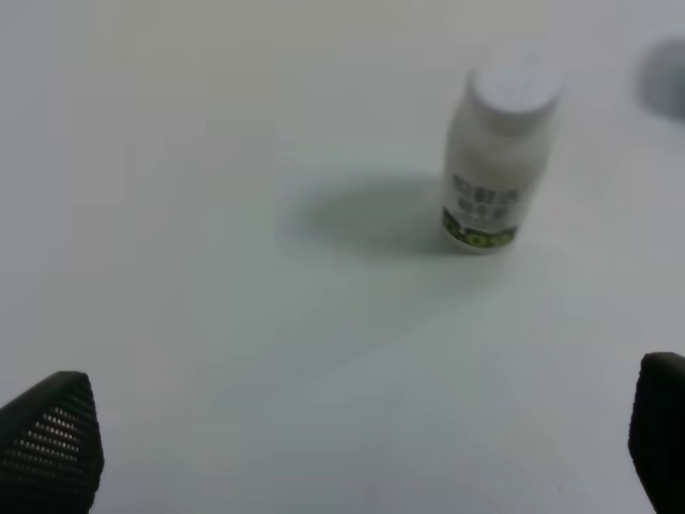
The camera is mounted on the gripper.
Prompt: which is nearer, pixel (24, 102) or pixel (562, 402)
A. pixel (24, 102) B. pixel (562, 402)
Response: B. pixel (562, 402)

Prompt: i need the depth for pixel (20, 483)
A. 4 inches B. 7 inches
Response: A. 4 inches

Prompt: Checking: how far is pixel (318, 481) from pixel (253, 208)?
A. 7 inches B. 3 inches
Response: A. 7 inches

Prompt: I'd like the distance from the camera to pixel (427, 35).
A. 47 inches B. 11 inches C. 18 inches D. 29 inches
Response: C. 18 inches

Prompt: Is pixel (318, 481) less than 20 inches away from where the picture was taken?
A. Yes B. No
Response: A. Yes

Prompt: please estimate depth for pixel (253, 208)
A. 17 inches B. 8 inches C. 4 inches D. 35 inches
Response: A. 17 inches

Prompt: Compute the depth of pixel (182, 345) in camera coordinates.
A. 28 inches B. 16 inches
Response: B. 16 inches

